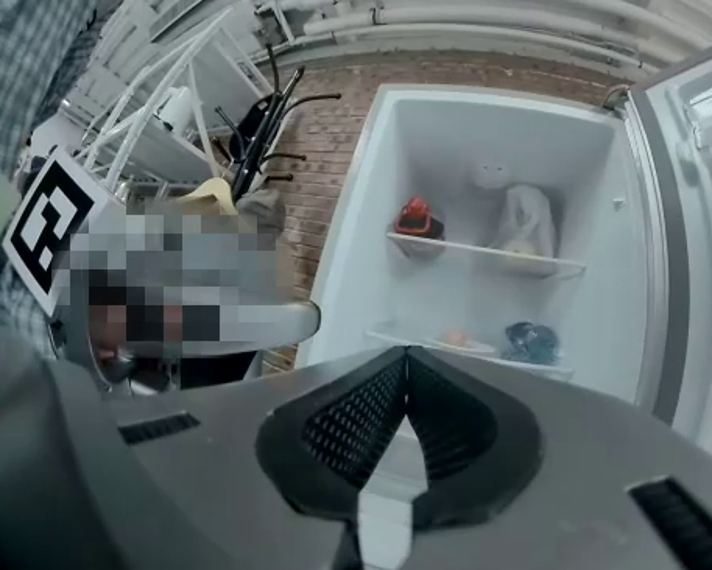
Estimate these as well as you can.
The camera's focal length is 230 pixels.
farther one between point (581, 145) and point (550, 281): point (550, 281)
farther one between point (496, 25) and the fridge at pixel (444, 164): point (496, 25)
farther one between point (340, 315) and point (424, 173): point (424, 173)
